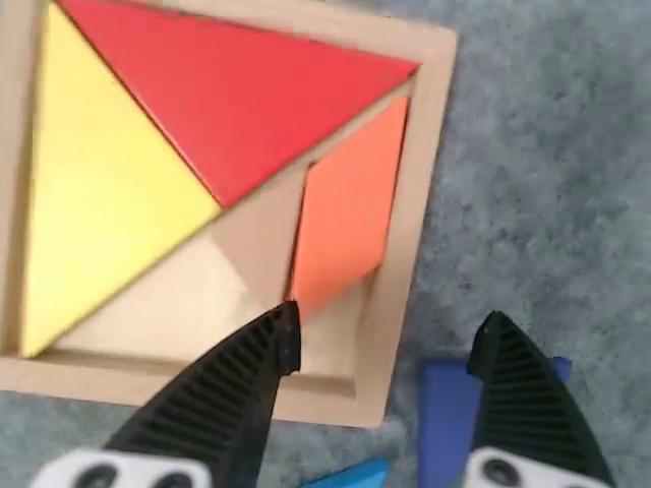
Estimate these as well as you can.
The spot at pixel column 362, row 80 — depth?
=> The distance from the camera to the spot at pixel column 362, row 80 is 13.4 cm.
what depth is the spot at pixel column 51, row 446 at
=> In camera coordinates, the spot at pixel column 51, row 446 has a depth of 14.9 cm.
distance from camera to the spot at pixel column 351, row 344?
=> The photo places the spot at pixel column 351, row 344 at a depth of 14.8 cm.
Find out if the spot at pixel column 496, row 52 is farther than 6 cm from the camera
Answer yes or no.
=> yes
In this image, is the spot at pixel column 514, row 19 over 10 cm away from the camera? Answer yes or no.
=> yes
